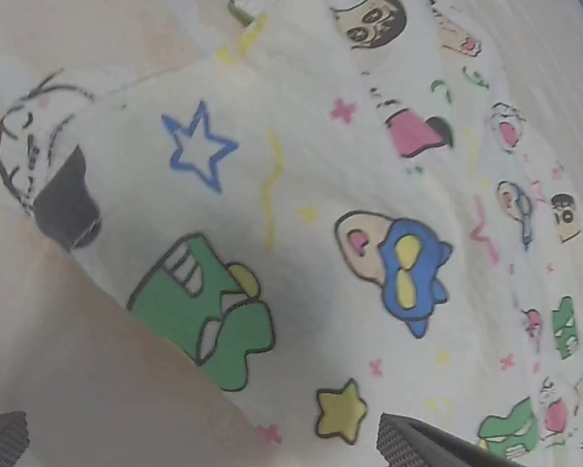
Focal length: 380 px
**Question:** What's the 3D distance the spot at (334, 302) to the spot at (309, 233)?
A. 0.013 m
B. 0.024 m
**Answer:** B.

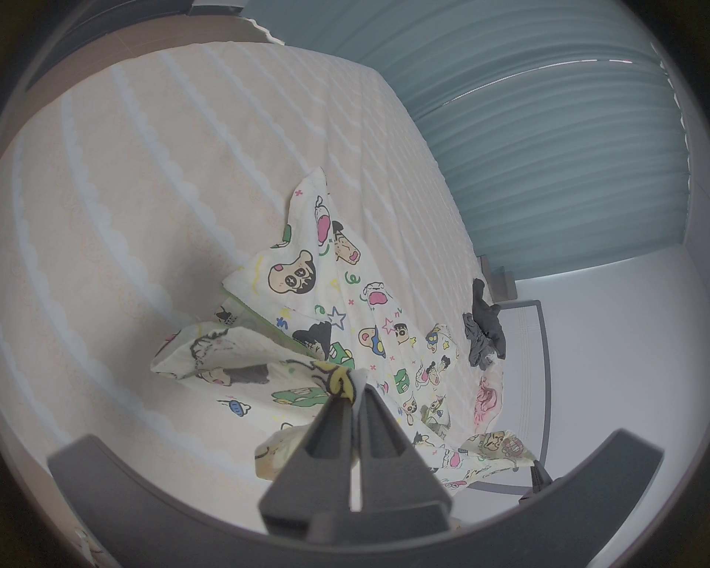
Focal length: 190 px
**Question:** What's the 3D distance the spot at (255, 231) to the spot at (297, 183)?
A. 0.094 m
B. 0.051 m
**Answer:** A.

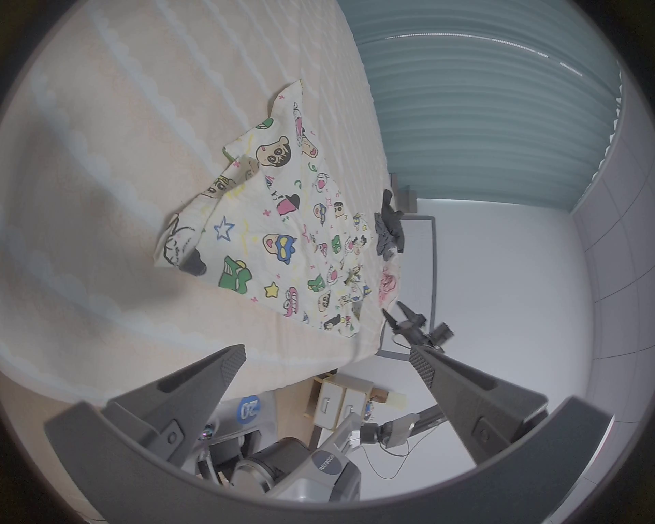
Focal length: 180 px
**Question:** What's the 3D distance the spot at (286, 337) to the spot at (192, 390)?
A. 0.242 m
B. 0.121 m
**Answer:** A.

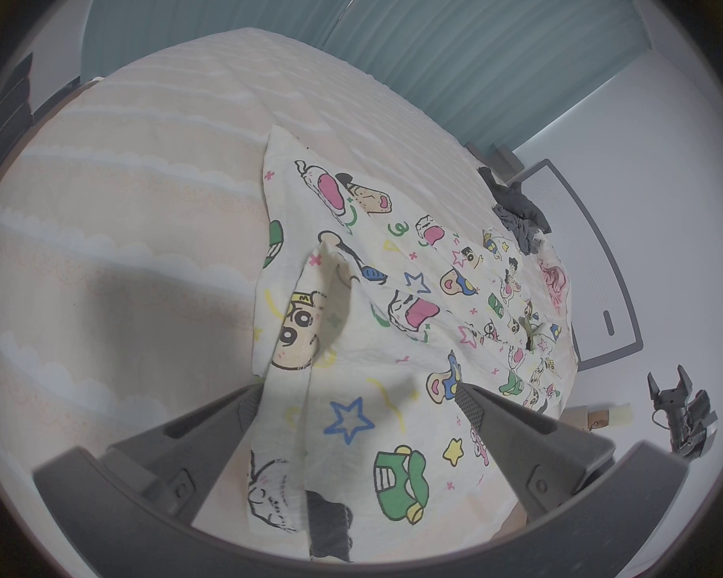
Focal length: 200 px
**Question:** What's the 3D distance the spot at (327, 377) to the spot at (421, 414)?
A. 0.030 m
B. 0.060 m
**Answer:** B.

